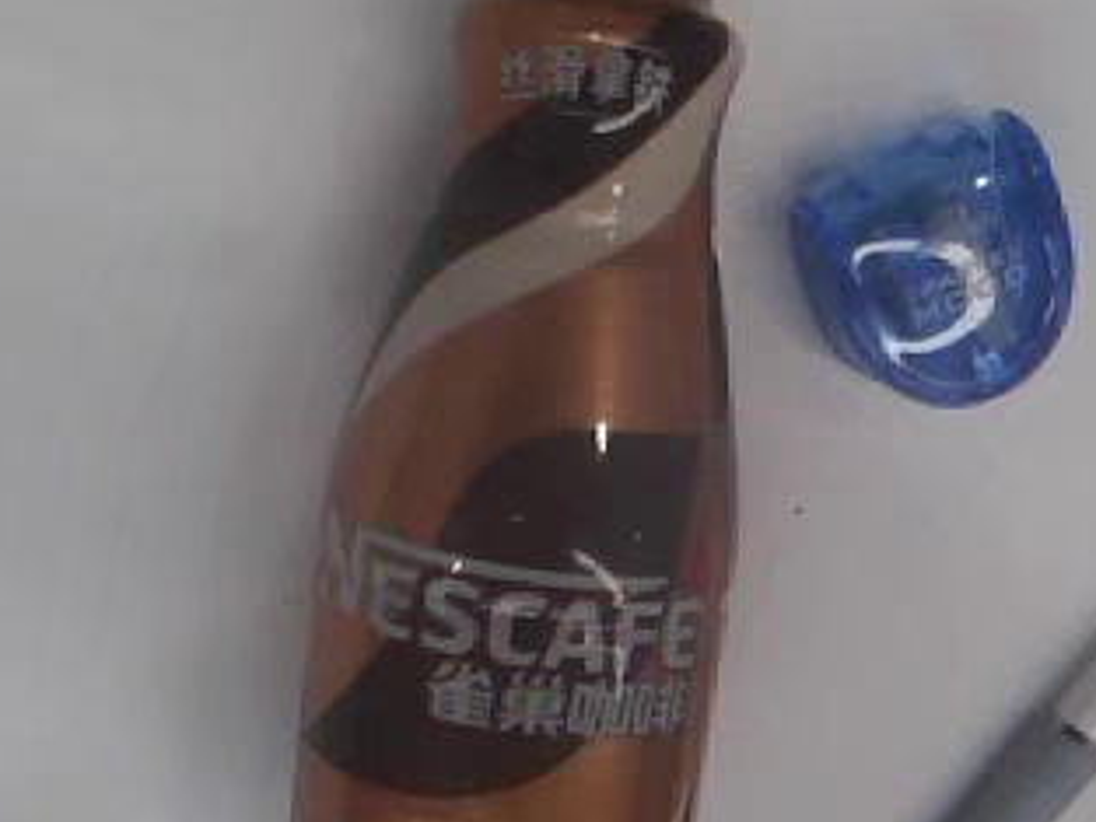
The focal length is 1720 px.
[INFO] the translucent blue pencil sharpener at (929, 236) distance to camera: 24.5 centimetres
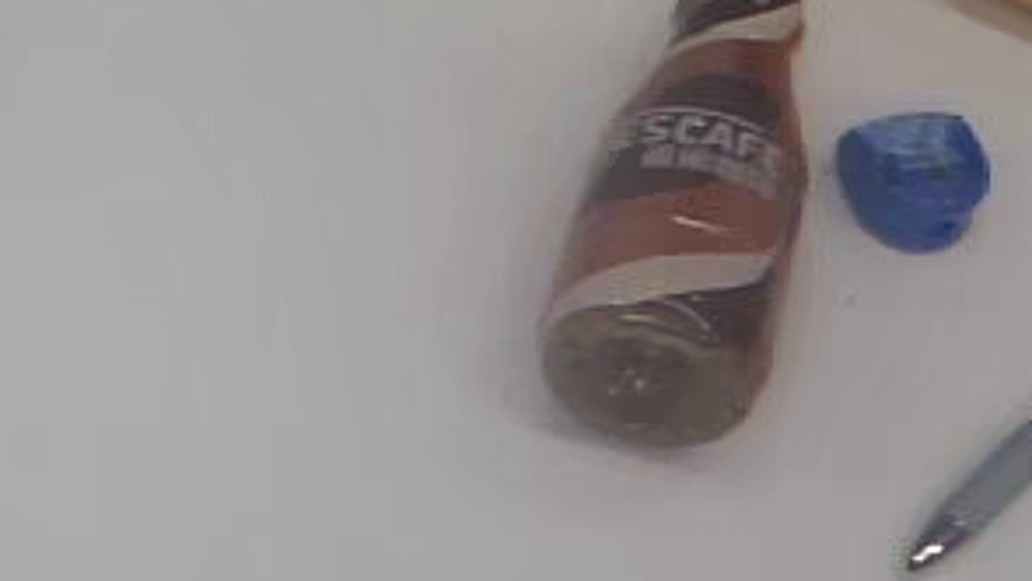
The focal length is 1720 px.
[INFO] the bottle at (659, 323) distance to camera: 40.6 centimetres
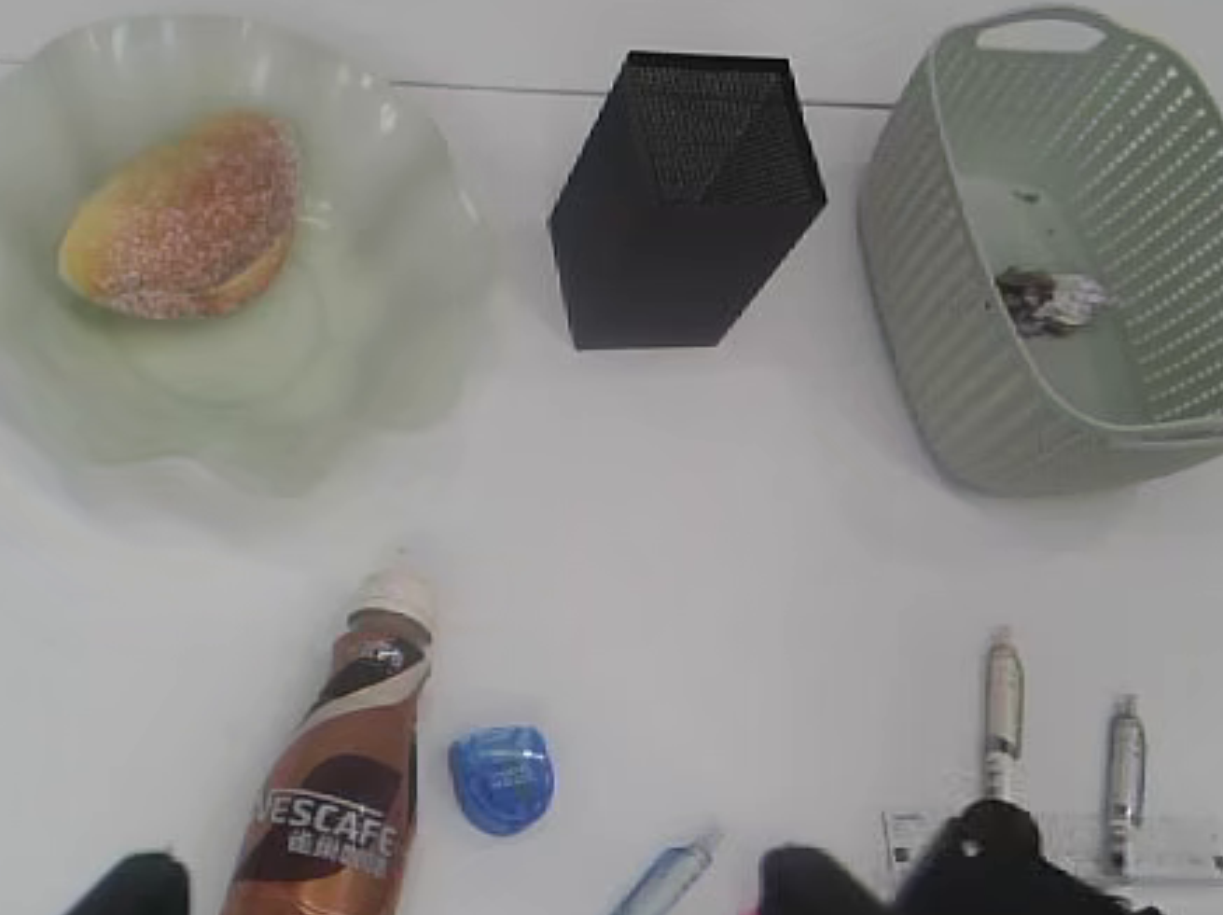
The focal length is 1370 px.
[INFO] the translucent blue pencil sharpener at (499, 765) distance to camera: 51.9 centimetres
